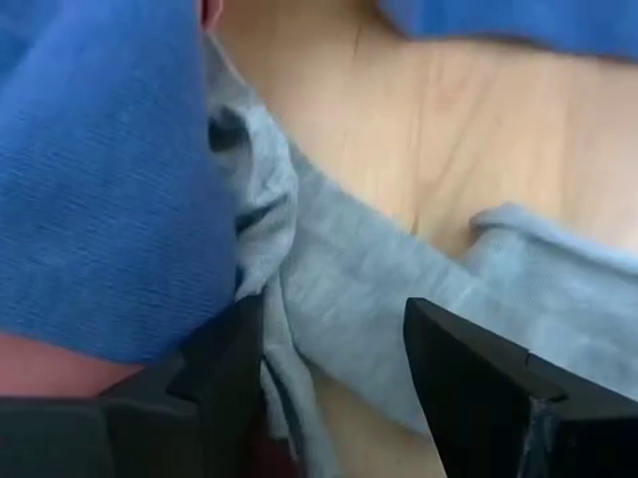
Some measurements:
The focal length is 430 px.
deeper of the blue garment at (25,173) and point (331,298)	point (331,298)
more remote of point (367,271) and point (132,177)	point (367,271)
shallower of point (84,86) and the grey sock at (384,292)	point (84,86)
